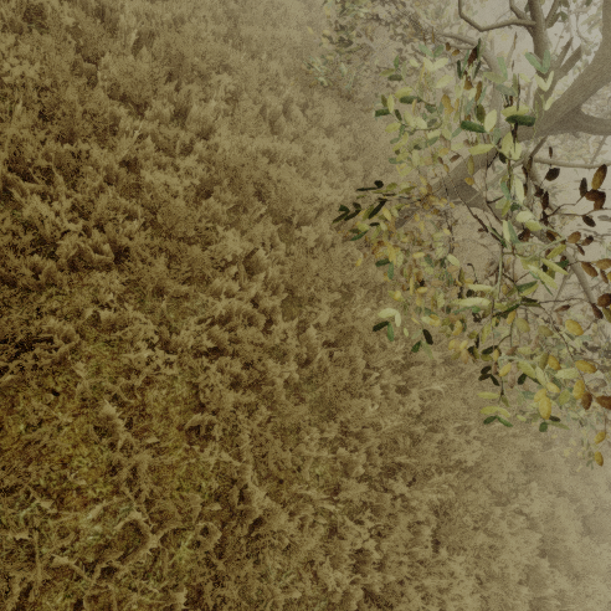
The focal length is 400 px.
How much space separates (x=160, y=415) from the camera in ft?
13.7

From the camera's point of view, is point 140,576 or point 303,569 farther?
point 303,569

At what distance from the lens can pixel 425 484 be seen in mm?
4951

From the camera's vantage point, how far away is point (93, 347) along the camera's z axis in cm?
415

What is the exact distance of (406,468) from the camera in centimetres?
489

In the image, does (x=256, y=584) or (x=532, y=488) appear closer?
(x=256, y=584)

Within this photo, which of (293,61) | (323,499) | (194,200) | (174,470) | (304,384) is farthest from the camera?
(293,61)

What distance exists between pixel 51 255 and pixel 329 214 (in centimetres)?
392

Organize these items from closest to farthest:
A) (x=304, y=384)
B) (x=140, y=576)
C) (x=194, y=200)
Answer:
(x=140, y=576), (x=304, y=384), (x=194, y=200)

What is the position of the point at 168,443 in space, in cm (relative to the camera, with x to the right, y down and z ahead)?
(-132, 135, 377)

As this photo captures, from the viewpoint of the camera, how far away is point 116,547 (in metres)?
3.47

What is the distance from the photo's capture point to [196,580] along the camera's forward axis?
3.34 m

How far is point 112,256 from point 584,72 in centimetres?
545

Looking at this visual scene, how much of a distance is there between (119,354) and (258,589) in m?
2.83

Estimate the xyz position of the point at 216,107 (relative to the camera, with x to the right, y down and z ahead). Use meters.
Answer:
(-1.34, -2.98, 6.38)

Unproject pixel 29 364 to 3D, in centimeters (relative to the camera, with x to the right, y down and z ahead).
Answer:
(-249, 55, 363)

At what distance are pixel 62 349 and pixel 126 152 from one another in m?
2.62

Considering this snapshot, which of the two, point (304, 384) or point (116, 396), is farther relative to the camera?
point (304, 384)

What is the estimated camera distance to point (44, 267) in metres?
4.05

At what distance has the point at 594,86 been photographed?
436 cm

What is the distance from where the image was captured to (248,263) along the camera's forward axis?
18.4 feet

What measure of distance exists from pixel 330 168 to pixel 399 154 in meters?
4.07

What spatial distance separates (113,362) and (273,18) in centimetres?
713
